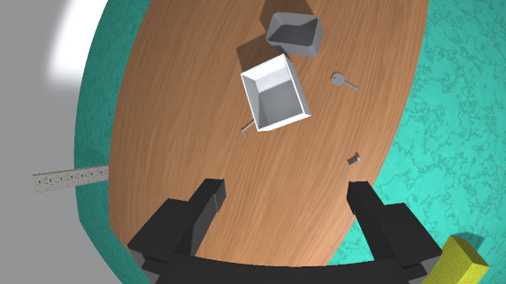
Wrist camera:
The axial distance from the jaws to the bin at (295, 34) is 0.342 m.
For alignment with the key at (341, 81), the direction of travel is right.
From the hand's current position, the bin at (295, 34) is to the right.
